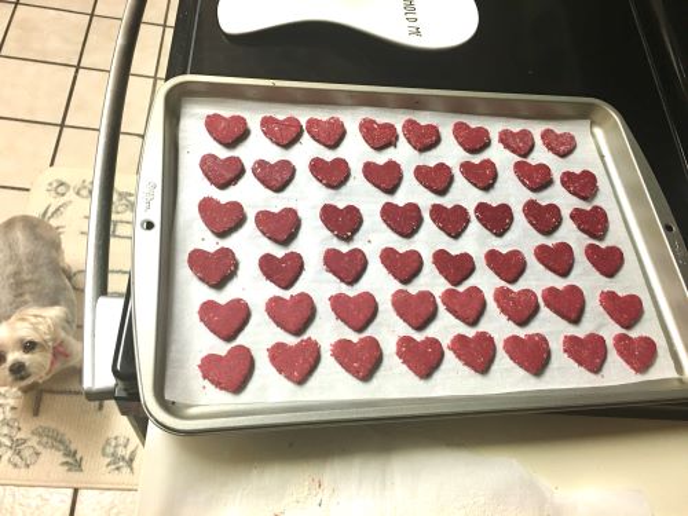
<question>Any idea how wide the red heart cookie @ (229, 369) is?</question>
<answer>1.7 inches.</answer>
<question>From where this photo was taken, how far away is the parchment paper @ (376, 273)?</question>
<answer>33.8 inches.</answer>
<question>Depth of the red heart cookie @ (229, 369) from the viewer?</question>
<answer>30.9 inches.</answer>
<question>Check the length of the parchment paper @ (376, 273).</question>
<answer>16.0 inches.</answer>
